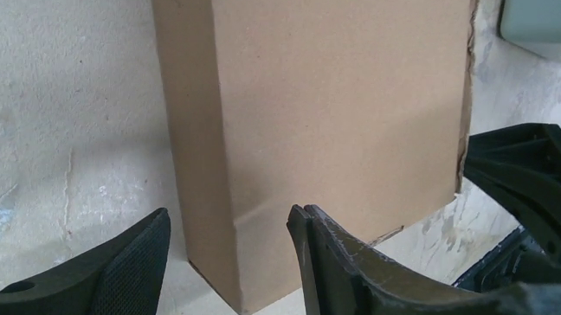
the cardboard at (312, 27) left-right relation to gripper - Right
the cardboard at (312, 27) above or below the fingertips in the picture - Above
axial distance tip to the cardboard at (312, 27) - 5.9 centimetres
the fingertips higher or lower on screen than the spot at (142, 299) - Higher
